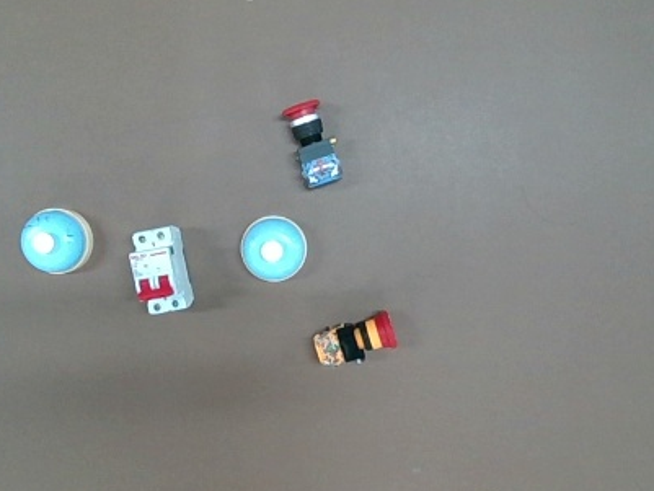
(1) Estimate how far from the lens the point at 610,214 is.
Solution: It's 62.6 cm away.
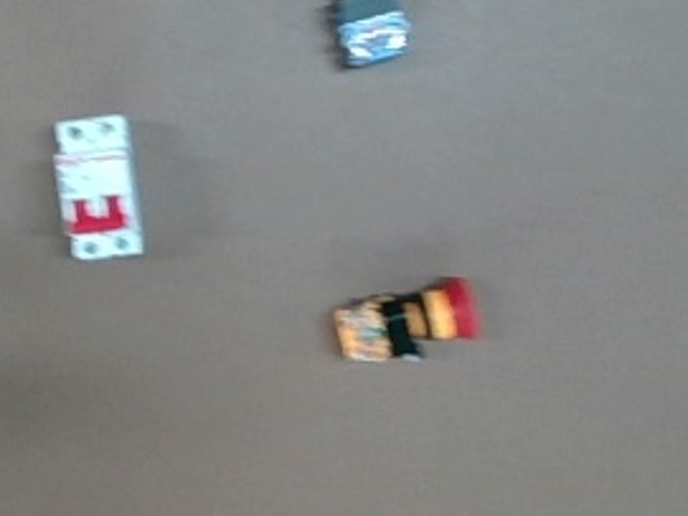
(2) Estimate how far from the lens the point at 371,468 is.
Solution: It's 62.4 cm away.
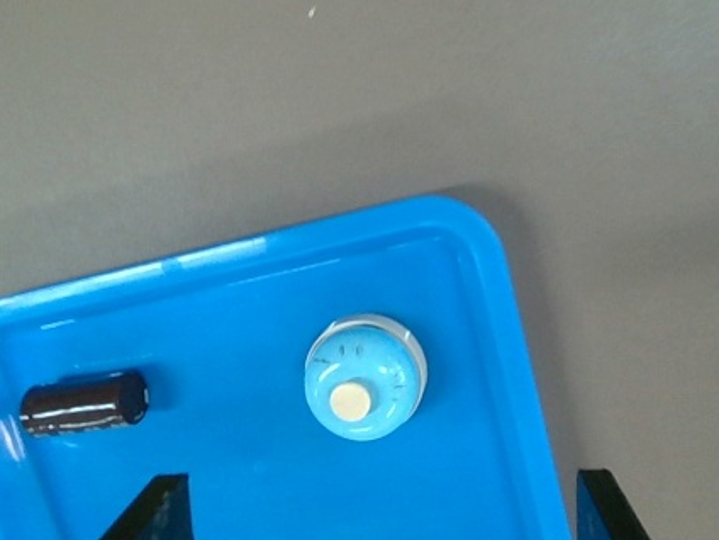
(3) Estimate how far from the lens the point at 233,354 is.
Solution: It's 37.9 cm away.
